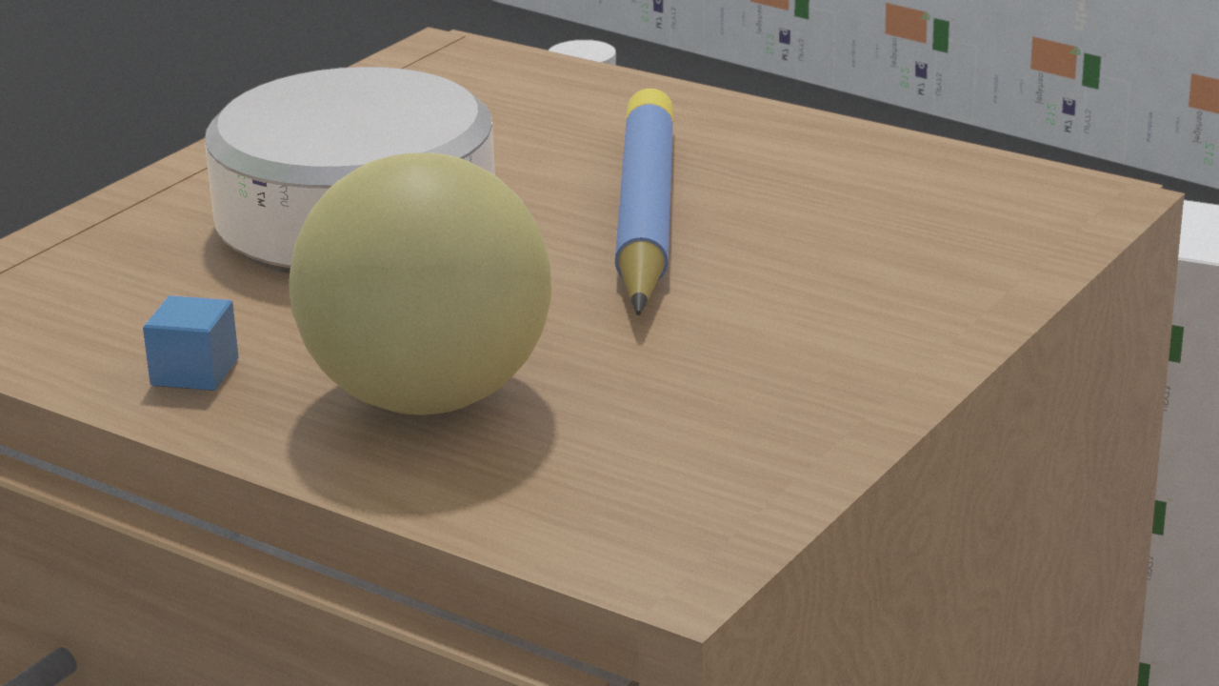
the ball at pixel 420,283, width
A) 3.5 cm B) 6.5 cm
B
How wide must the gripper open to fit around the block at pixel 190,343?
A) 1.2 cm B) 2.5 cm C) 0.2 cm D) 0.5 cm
B
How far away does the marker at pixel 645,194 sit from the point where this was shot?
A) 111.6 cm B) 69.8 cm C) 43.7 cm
B
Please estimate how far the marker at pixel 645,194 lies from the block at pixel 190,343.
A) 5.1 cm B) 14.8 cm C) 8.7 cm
B
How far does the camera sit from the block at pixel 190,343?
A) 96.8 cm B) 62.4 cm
B
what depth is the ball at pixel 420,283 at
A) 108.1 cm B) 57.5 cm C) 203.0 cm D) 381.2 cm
B
